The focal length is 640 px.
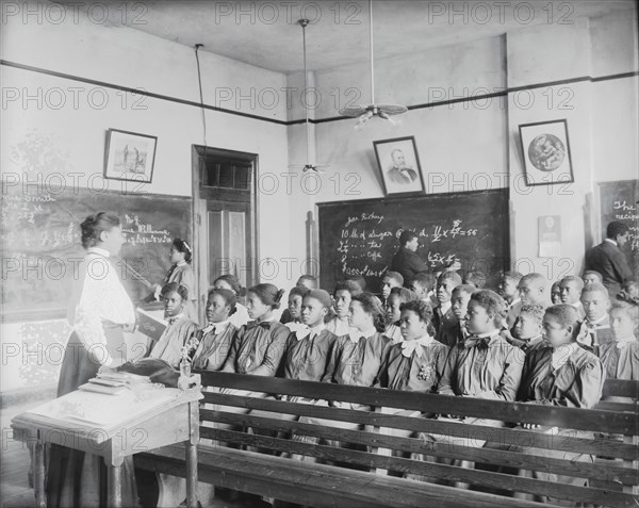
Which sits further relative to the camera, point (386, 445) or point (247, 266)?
point (247, 266)

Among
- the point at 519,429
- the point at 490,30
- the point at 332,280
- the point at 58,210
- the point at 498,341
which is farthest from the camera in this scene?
the point at 332,280

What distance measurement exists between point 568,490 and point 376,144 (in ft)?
16.9

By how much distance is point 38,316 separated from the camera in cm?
511

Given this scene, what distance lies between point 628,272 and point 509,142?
5.53ft

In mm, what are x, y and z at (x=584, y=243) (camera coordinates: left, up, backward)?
(-2395, 96, -5793)

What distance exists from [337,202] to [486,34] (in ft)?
7.91

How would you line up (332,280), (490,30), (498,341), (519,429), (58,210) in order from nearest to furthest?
(519,429) < (498,341) < (58,210) < (490,30) < (332,280)

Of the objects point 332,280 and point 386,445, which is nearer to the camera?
point 386,445

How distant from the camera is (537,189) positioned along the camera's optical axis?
19.9 feet

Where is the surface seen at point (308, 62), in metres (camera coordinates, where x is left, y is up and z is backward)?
(0.13, 2.17, -7.26)

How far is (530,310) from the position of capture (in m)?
3.51

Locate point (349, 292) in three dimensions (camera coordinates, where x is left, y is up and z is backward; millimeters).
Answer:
(-241, -304, -5082)

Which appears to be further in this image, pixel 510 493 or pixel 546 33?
pixel 546 33

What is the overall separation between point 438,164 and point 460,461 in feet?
14.6

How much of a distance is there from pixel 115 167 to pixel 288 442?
3641mm

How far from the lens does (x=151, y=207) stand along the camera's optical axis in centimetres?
605

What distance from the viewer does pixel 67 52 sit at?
5.40m

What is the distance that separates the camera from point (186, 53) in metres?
6.52

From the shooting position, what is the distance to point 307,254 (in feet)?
24.9

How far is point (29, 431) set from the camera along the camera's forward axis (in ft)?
8.25

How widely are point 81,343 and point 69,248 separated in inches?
102

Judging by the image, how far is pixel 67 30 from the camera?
5.39 metres
